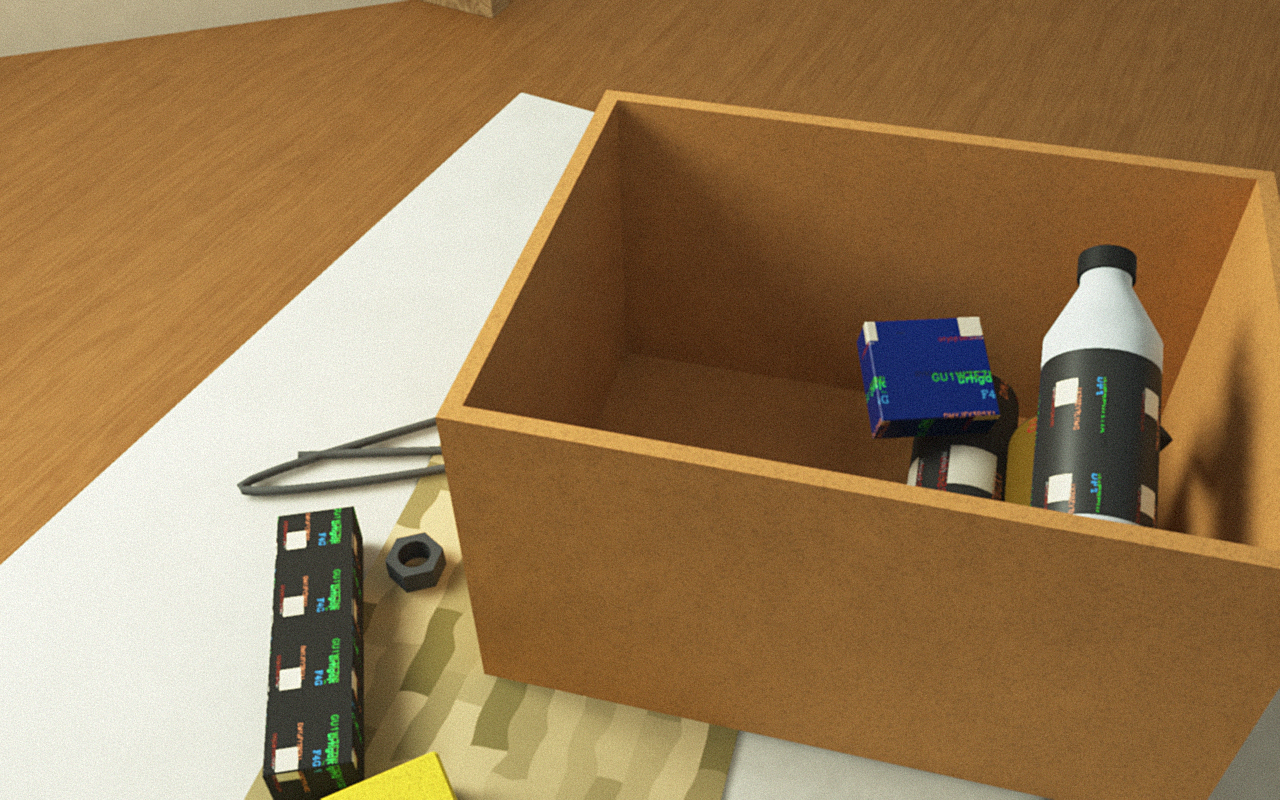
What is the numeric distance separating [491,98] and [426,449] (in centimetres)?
196.1

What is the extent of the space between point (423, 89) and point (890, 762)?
2297mm

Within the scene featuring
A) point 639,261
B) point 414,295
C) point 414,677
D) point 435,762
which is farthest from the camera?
point 414,295

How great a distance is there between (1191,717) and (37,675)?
0.647 meters

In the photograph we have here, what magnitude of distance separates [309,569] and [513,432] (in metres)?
0.243

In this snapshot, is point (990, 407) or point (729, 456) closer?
point (729, 456)

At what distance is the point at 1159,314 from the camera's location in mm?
785

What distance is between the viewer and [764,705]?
681 mm

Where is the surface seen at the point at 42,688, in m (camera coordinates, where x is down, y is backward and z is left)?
(0.173, -0.736, 0.357)

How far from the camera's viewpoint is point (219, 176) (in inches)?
98.02

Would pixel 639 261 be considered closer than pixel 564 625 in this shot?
No

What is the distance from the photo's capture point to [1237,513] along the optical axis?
635 mm

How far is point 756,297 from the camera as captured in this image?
2.821 feet

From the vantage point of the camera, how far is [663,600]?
0.636 metres

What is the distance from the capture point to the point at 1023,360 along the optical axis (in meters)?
0.839

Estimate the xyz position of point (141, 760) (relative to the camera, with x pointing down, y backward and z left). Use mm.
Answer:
(206, -701, 284)

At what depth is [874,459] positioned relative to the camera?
2.784ft
